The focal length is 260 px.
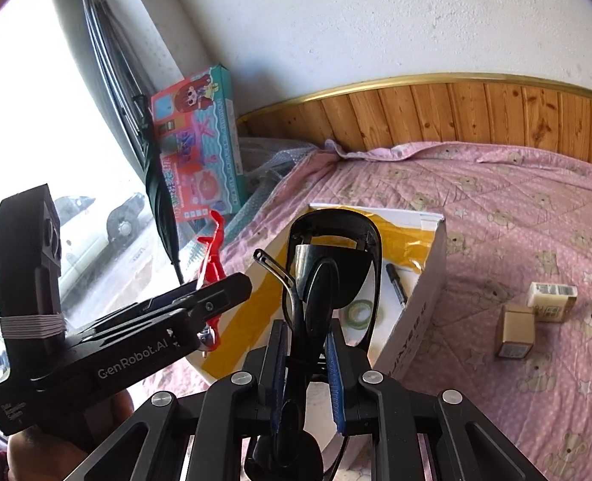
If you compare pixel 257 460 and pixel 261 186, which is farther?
pixel 261 186

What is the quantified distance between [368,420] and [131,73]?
127.5 centimetres

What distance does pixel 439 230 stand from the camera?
0.913 ft

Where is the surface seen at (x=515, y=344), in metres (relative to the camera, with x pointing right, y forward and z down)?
(0.247, 0.201, 0.111)

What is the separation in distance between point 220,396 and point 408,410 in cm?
5.6

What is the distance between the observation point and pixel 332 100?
0.681 metres

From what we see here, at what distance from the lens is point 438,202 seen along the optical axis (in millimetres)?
475

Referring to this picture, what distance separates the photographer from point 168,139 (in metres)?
0.768

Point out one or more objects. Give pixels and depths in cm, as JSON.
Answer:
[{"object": "white box", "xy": [416, 313], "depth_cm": 24.3}, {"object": "folded black sunglasses", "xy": [331, 275], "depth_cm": 10.9}]

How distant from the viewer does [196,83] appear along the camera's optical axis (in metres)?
0.691

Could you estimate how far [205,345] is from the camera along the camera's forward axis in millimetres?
146

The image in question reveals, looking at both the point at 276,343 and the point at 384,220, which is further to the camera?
the point at 384,220

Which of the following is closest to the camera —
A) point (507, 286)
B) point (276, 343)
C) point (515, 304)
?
point (276, 343)

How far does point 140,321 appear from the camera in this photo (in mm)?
107

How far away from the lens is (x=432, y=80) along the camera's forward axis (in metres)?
0.469

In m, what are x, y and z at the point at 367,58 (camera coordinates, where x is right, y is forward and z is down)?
(0.174, 0.530, -0.464)

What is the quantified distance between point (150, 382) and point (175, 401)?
50.0cm

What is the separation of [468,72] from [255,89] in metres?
0.677
